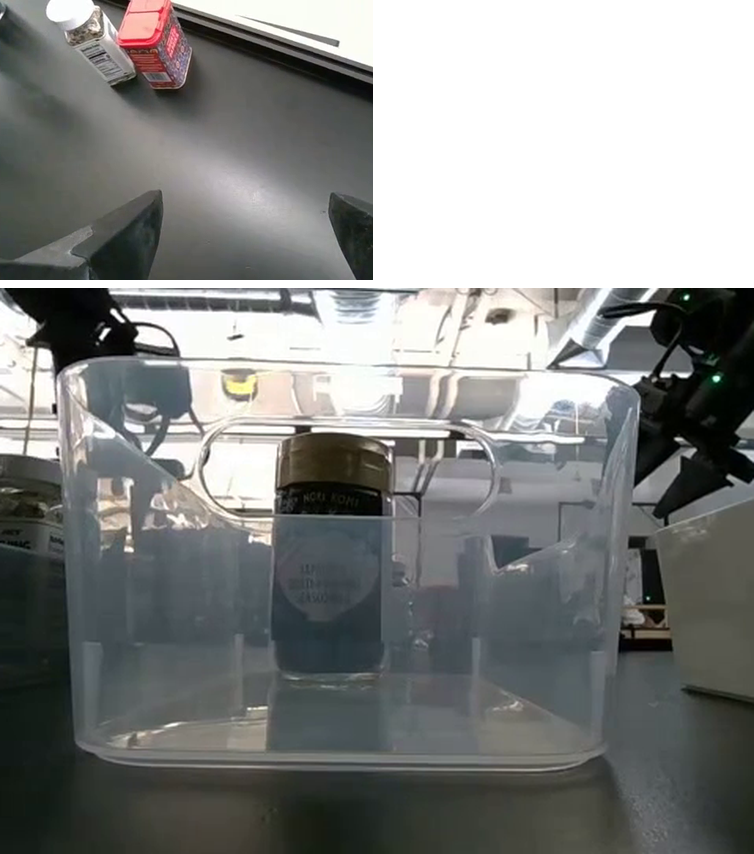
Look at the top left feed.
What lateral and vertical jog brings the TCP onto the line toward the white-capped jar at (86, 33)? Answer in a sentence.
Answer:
Move 0.157 meters to the left and 0.075 meters up to align with the white-capped jar at (86, 33).
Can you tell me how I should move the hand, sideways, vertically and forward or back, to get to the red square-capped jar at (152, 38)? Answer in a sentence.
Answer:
Move the gripper 0.081 meters to the left, 0.068 meters up and 0.202 meters forward.
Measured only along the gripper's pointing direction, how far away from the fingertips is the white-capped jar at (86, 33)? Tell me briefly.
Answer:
0.225 meters ahead.
